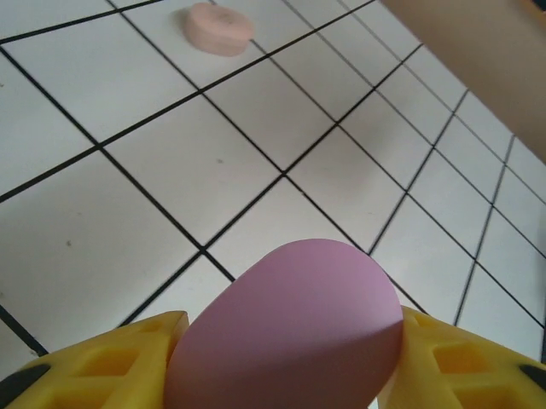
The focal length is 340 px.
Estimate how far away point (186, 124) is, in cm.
26.6
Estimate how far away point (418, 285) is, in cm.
29.7
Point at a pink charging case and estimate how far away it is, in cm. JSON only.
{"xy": [217, 30], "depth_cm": 29.1}
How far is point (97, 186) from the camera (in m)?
0.216
